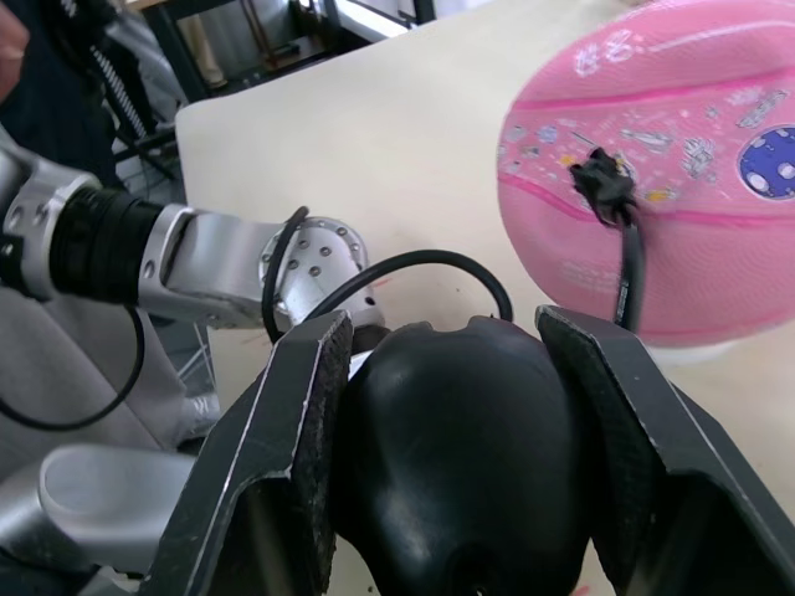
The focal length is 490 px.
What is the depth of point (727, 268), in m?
0.185
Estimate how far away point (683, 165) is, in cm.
19.7
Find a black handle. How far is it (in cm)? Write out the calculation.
Pixel: (466, 460)
Endpoints: (336, 456), (588, 456)
Apparent span = 588 - 336 = 252 px
Real span ≈ 3.7 cm
Depth = focal length · real span / apparent span = 490 · 3.7 / 252 = 7.2 cm
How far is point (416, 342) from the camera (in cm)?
8.0
